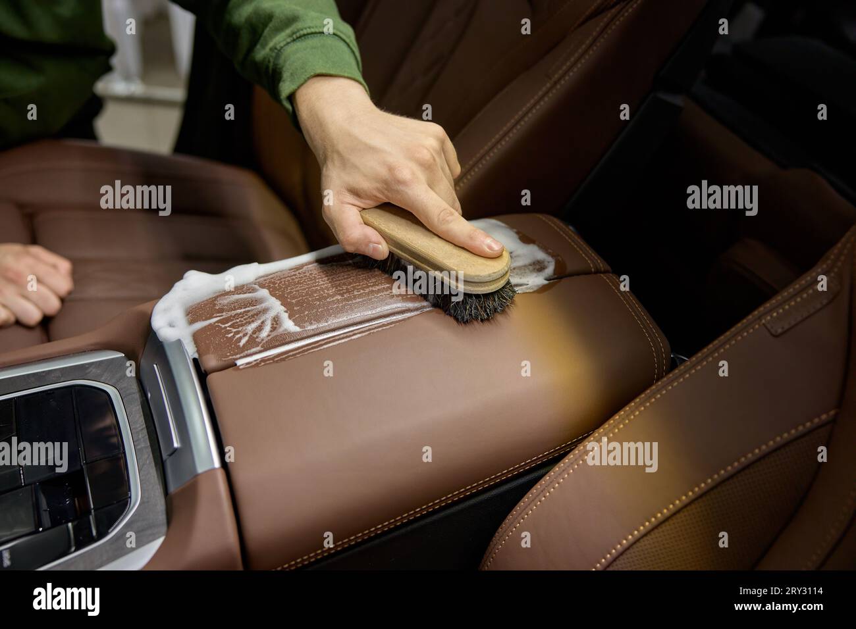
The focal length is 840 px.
the cleaning brush depth from viewpoint	57 centimeters
the center console at column 409, row 389 depth estimate	56 centimeters
distance camera to pixel column 426, row 233	60 centimeters
